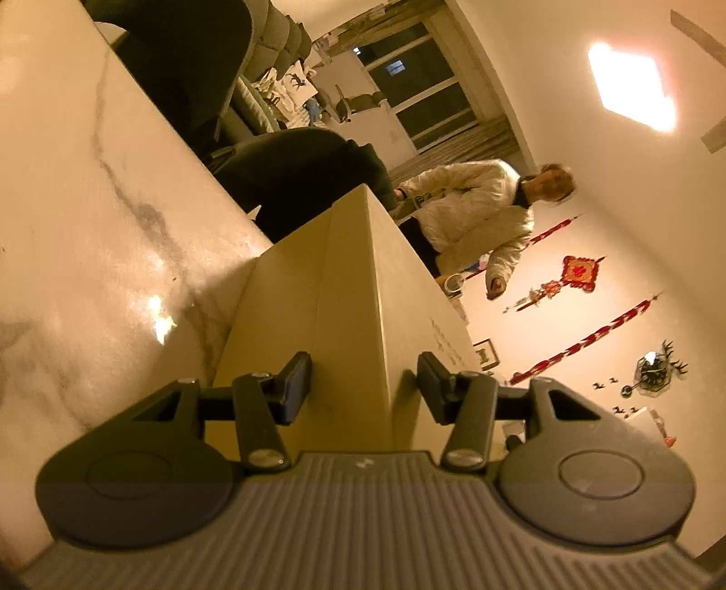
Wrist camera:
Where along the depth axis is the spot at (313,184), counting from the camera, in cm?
Estimated at 82.0 cm.

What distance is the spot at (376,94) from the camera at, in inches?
It's about 159.2 in away.

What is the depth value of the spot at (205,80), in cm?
Maybe 61.6 cm.

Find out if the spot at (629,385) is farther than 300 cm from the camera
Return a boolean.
false

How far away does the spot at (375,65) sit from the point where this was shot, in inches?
Estimated at 156.0 in.

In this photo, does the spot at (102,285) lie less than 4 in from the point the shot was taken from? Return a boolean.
false

